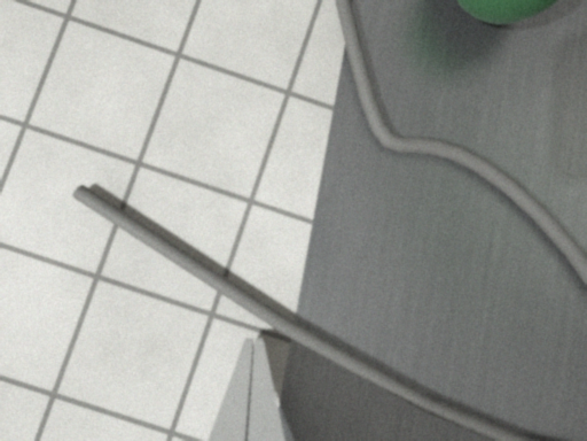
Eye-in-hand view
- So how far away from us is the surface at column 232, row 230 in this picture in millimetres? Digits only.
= 128
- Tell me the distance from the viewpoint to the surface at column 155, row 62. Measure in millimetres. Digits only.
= 131
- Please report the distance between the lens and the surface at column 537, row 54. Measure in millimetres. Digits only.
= 136
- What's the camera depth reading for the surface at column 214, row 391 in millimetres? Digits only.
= 125
